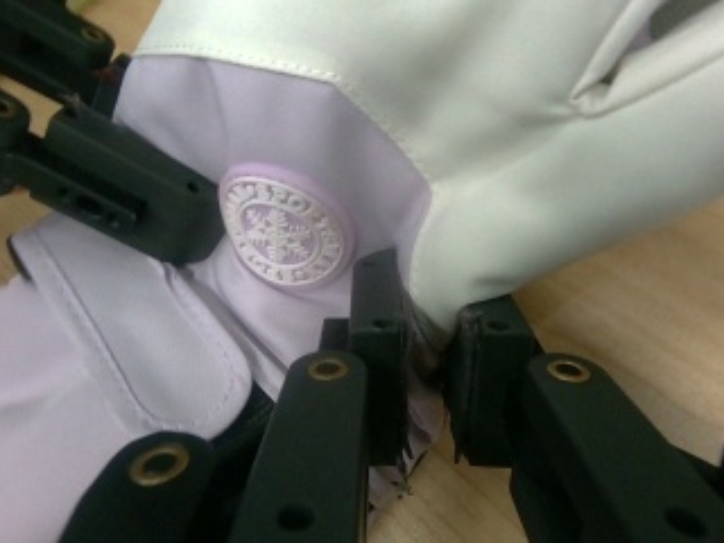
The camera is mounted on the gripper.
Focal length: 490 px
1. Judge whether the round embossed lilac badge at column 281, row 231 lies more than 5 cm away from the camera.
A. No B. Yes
B
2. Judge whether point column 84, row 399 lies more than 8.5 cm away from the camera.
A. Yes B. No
A
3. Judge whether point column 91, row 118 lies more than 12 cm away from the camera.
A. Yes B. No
B
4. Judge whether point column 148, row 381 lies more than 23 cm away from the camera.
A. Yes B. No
B
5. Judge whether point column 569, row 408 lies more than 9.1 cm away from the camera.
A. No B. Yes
A
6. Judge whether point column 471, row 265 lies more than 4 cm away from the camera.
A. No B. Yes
B
